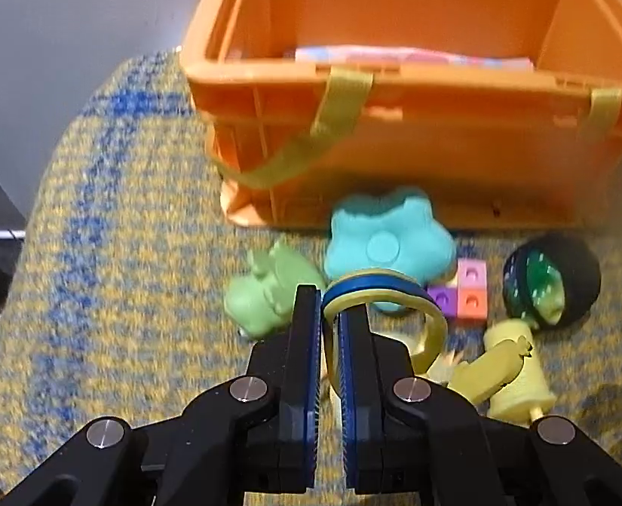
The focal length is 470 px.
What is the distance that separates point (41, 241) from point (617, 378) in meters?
0.426

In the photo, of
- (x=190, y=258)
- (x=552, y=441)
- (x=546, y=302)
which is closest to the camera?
(x=552, y=441)

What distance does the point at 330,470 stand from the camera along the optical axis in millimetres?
244

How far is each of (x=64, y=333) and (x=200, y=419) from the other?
0.265m

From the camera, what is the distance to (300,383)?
0.270ft

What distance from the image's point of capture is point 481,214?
0.310 meters

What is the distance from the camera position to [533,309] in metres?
0.255

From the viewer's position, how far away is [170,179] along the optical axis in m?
0.347

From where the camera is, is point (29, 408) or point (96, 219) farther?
point (96, 219)

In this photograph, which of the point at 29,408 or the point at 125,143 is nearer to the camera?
the point at 29,408

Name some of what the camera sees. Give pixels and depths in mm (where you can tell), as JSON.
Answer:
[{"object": "checked cloth", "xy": [122, 244], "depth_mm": 322}, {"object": "orange crate", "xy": [430, 116]}, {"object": "yellow-and-blue ring toy", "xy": [378, 286]}]

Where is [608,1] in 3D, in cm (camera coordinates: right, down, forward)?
(23.1, -18.4, 26.2)

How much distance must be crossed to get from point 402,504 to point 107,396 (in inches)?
7.49

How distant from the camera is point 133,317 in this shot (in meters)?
0.298

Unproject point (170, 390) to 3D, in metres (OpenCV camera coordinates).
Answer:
(-0.088, 0.088, 0.273)

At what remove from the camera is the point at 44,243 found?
1.029 feet

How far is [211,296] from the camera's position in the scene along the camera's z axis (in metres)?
0.307

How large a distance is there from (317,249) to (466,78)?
0.154 meters
